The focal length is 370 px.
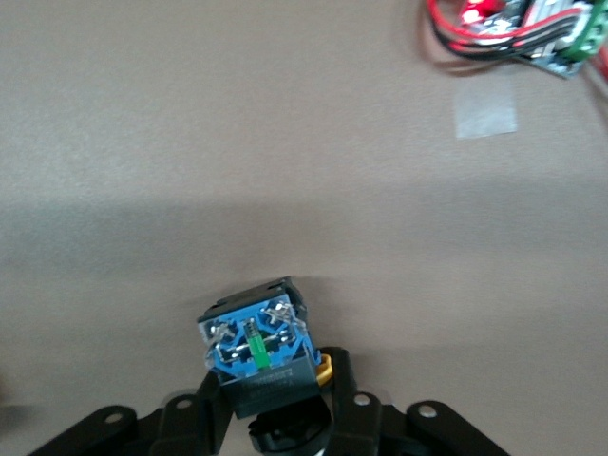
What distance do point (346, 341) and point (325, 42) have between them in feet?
0.40

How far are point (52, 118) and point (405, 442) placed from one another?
171 mm

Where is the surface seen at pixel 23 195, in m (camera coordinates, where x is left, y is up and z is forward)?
(0.116, 0.015, 0.149)

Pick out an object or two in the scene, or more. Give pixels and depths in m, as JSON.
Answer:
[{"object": "button", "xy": [256, 348], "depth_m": 0.128}]

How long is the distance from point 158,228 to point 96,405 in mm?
84

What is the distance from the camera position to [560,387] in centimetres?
15.8

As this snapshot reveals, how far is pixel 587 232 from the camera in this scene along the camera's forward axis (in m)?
0.15

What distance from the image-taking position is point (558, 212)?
0.490 ft

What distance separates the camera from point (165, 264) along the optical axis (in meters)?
0.15

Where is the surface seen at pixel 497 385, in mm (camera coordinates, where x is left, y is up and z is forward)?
(-82, -66, 158)

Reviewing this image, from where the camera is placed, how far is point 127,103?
0.473 ft

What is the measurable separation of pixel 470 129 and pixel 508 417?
0.410ft

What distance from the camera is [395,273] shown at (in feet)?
0.50

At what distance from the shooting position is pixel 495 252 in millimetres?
151

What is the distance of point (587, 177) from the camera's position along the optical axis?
0.15 m
